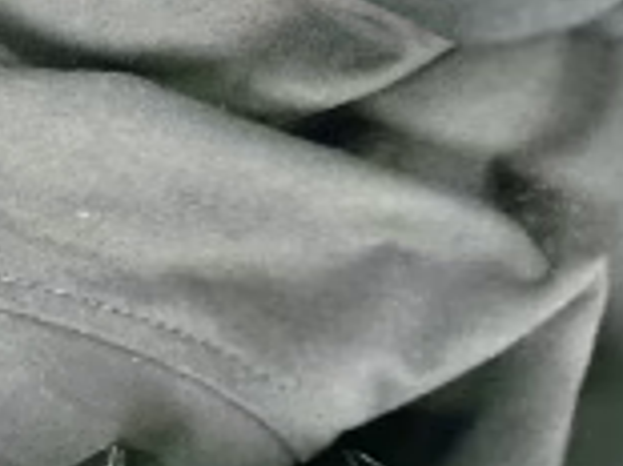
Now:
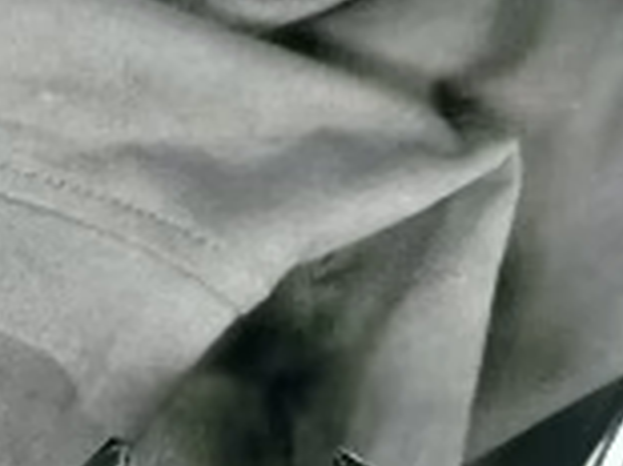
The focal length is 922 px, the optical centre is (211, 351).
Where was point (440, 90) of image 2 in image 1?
[495, 174]
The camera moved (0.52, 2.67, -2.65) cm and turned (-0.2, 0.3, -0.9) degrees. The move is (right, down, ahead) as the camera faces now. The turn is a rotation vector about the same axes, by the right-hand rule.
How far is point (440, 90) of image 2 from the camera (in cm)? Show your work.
Same point in image 1: (495, 174)
Lens distortion: small
Without the rotation = (495, 174) rotated by (0.2, -0.3, 0.9) degrees = (493, 175)
Disparity in y = 175 - 90 = 85 px
Pixels from centre = 175 - 351 = -176 px
Depth = (focal length × move down - pixels from centre × move ahead) / disparity = (922 × 2.67 - (-176) × (-2.65)) / 85 = (2461.74 - 466.4) / 85 = 1995.34 / 85 = 23.5 cm
